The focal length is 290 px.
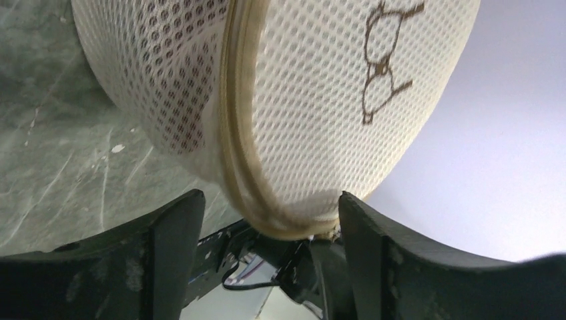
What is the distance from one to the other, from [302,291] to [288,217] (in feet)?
1.06

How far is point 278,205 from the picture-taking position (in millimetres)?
119

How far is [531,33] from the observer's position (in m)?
0.51

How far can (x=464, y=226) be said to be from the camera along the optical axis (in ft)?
1.93

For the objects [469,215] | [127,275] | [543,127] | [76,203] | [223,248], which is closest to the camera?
[127,275]

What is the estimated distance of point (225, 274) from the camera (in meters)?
0.44

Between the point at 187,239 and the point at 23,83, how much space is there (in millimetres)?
105

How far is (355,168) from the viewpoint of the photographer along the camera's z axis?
0.14m

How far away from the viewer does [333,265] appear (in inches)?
6.41

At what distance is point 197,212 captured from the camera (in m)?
0.14

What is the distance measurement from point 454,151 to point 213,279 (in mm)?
519

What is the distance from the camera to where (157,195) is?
0.807ft

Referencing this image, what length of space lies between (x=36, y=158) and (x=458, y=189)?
0.66 metres

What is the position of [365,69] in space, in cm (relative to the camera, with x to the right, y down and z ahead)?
(3.3, -3.7, 11.4)

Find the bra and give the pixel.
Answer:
(175, 113)

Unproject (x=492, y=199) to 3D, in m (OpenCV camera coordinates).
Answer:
(0.413, 0.073, 0.561)

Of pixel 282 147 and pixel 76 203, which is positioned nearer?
pixel 282 147

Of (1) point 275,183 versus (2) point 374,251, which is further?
(1) point 275,183
